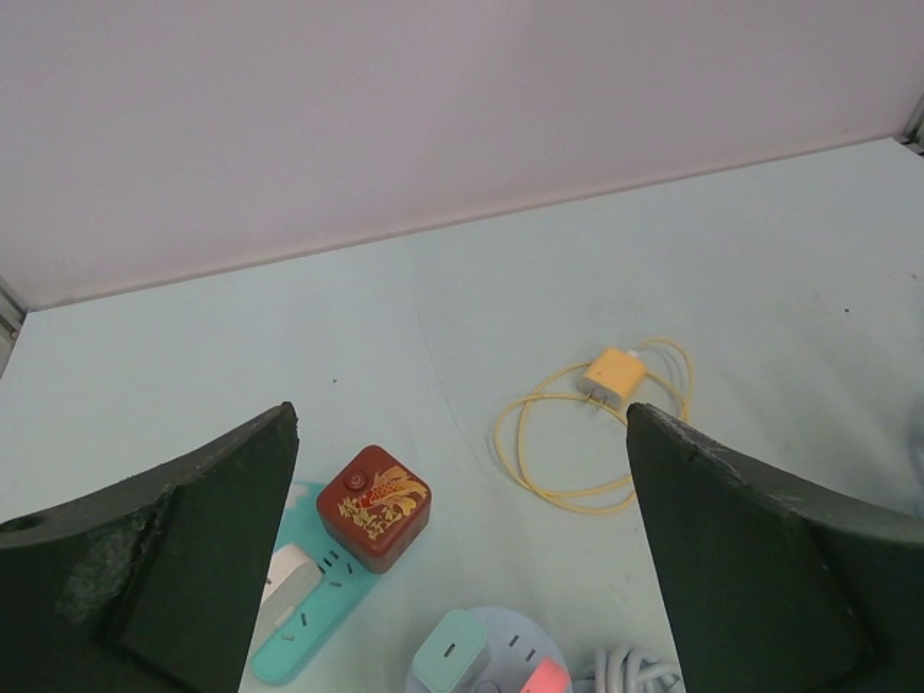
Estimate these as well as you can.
Up or down: where is the round pale strip at (491, 657) in the image relative to the dark red cube plug at (376, 507)?
a. down
b. up
a. down
Should the gripper translate right or left in the image frame to increase separation from the teal strip at (298, 635)?
a. left
b. right
b. right
Hey, can you tell whether the dark red cube plug at (376, 507) is left or right of the gripper in this picture?
a. right
b. left
b. left
